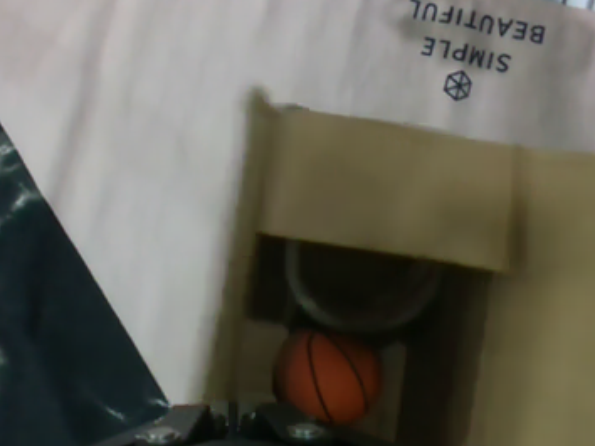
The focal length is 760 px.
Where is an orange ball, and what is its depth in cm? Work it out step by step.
Pixel: (326, 364)
Edge pixels: (277, 359), (379, 393)
Size in the image = √((379 - 277)² + (393 - 359)²) = 108 px
True size ≈ 5.8 cm
Distance = focal length × true size / size in the image = 760 × 5.8 / 108 = 40.8 cm
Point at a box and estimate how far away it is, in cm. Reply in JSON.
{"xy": [528, 217], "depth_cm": 31.6}
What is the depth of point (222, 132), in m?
0.47
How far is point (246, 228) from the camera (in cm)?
31.6
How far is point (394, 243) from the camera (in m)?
0.31
